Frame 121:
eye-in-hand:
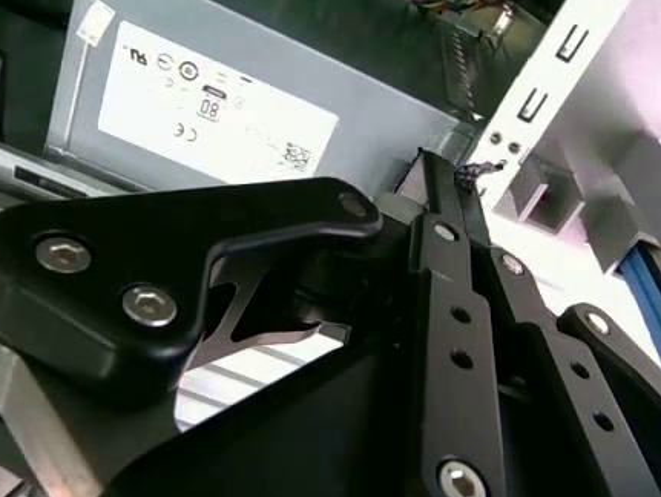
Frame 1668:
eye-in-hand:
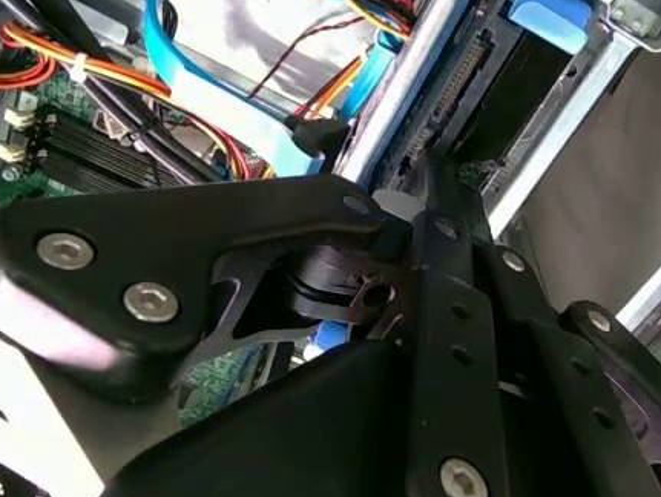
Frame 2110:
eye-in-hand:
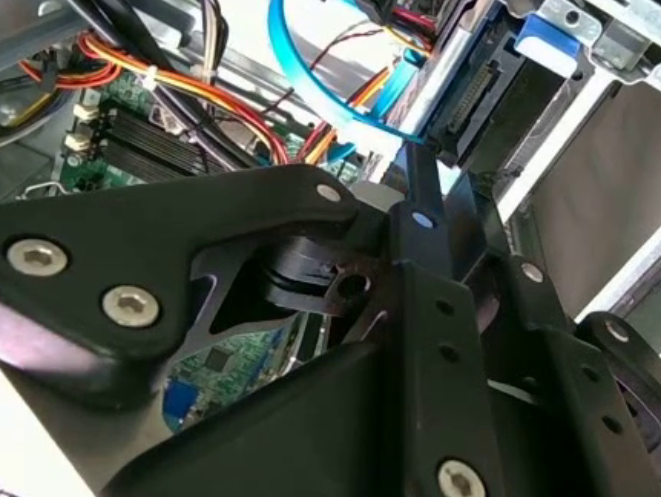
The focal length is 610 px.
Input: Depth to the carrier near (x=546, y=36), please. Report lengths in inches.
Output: 5.9 inches
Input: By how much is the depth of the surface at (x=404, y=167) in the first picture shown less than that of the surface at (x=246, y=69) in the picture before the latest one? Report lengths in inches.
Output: 3.2 inches
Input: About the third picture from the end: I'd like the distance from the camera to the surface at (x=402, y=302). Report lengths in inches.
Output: 4.0 inches
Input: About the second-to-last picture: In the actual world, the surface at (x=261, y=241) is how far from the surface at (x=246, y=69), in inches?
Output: 8.8 inches
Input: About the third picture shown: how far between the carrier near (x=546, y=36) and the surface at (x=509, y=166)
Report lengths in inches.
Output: 1.7 inches
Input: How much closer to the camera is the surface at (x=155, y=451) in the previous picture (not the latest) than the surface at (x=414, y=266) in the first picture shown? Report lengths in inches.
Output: 1.8 inches
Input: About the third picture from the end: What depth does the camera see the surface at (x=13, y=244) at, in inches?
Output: 3.0 inches
